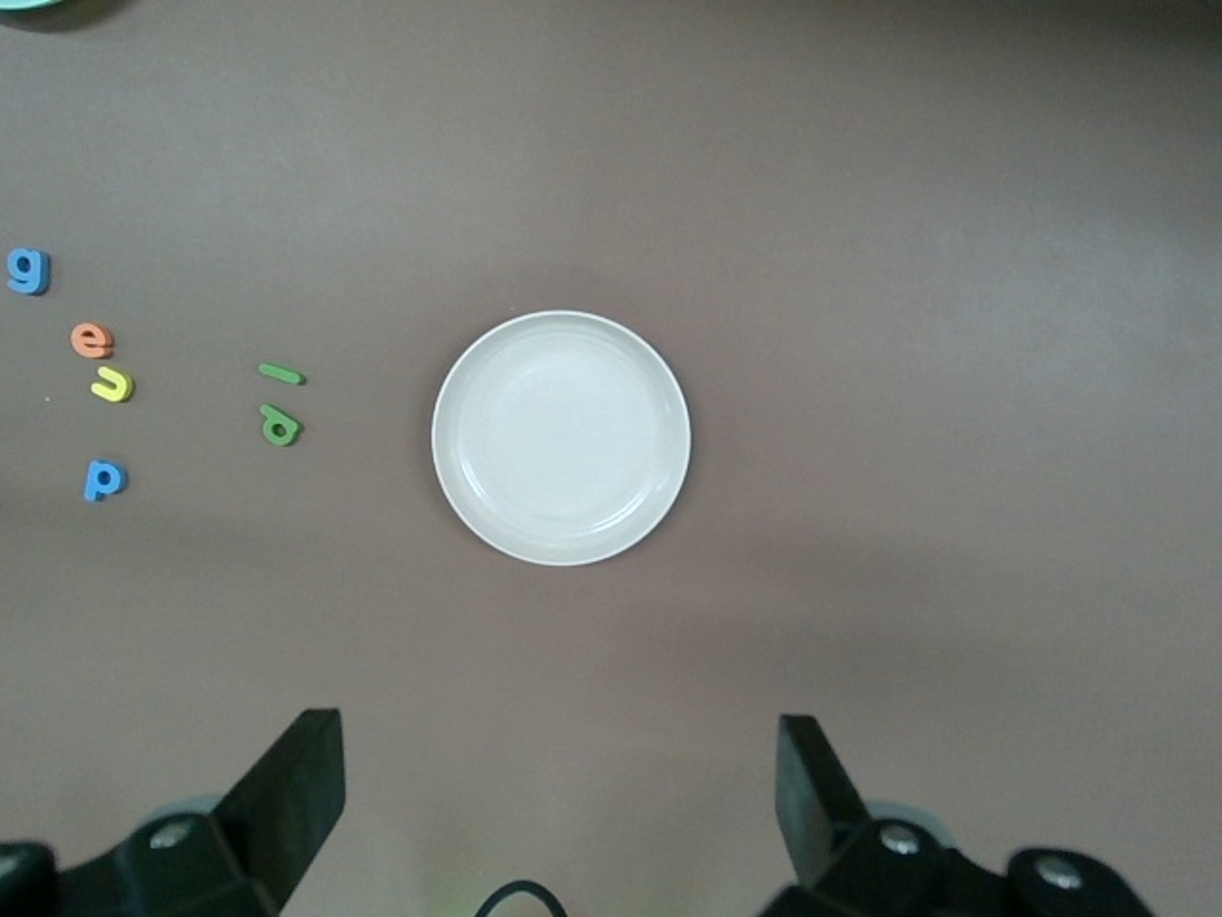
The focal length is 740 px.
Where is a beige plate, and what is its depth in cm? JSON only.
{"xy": [562, 438], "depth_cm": 58.9}
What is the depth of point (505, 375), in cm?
57.6
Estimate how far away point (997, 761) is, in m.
0.655
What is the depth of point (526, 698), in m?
0.632
